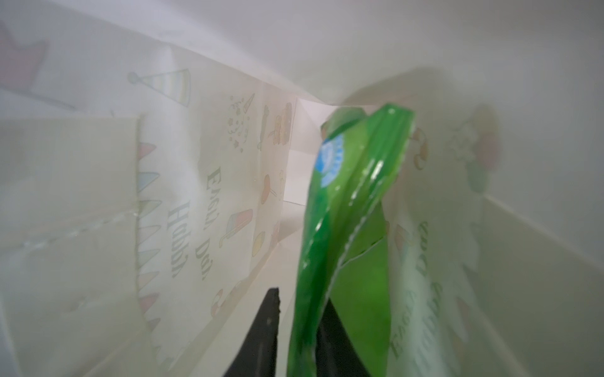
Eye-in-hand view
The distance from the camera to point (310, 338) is 3 inches.
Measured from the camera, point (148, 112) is 3 inches away.
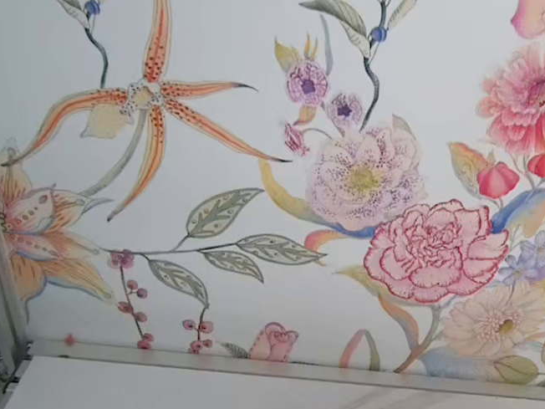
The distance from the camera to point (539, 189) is 21 inches.
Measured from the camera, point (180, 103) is 22 inches away.
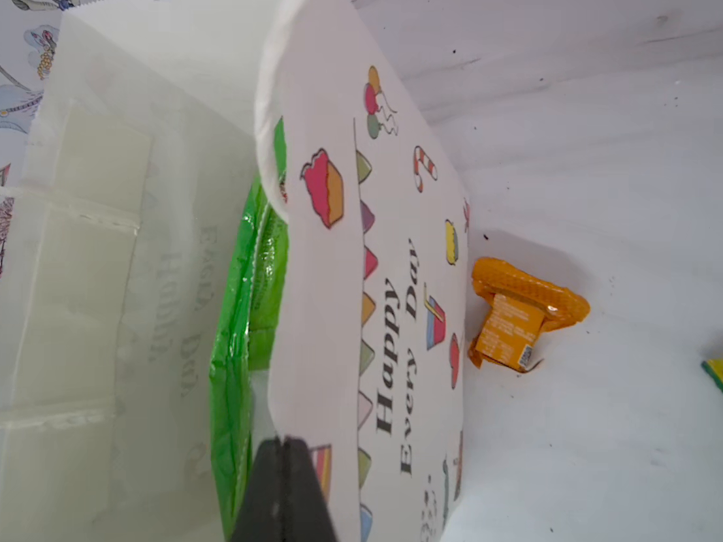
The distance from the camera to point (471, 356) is 13 inches.
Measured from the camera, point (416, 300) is 8 inches away.
